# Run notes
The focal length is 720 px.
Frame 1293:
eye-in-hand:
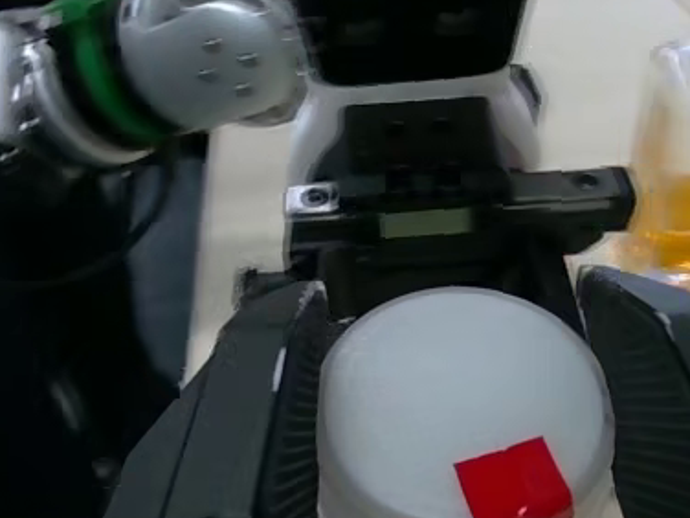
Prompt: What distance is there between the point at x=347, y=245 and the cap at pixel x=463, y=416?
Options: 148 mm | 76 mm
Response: 76 mm

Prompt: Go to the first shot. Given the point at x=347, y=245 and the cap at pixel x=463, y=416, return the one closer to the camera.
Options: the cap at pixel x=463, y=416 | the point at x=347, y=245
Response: the cap at pixel x=463, y=416

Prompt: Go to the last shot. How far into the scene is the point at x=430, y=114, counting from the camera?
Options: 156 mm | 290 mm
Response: 156 mm

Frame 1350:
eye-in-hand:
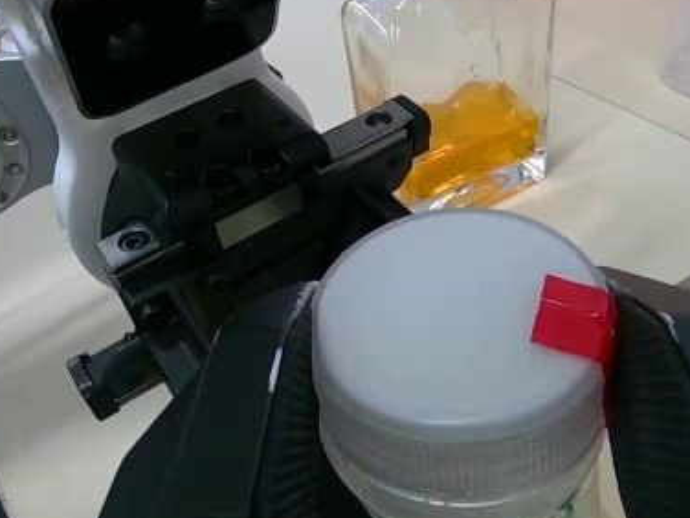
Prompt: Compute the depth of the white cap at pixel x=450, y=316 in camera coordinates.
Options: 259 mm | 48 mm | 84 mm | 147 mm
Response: 84 mm

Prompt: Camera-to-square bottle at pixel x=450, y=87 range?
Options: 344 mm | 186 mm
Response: 344 mm

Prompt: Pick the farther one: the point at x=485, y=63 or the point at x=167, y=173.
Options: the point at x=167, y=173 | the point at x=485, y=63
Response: the point at x=485, y=63

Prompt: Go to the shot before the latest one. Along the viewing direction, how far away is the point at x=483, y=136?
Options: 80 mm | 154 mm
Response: 154 mm

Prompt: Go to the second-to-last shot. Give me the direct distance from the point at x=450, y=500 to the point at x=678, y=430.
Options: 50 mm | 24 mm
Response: 24 mm

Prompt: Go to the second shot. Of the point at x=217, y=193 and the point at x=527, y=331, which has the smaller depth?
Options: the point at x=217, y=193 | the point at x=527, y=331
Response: the point at x=527, y=331

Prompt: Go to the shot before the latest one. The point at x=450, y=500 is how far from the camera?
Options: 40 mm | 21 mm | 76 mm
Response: 76 mm

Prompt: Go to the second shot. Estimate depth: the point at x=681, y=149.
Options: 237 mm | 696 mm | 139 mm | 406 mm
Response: 406 mm

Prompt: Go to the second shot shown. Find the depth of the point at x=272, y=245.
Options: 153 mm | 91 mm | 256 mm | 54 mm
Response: 153 mm

